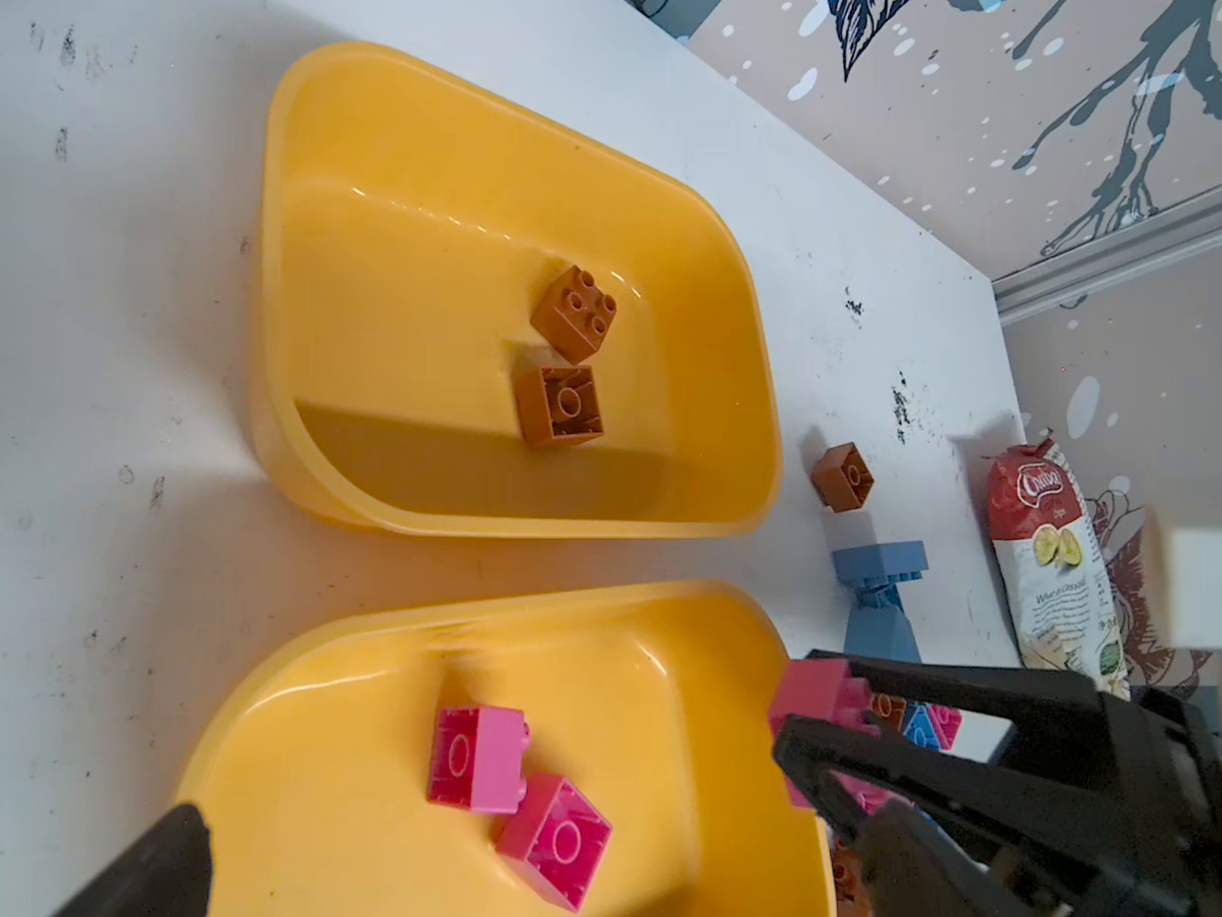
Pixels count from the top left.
Q: Could you tell me the width of the small brown lego near x=575, y=311 in mm? Reply in plain English.
A: About 36 mm across.
Q: For the pink lego near x=482, y=735 and the small brown lego near x=575, y=311, whose distance to the camera is larger? Reply in plain English.
A: My answer is the small brown lego.
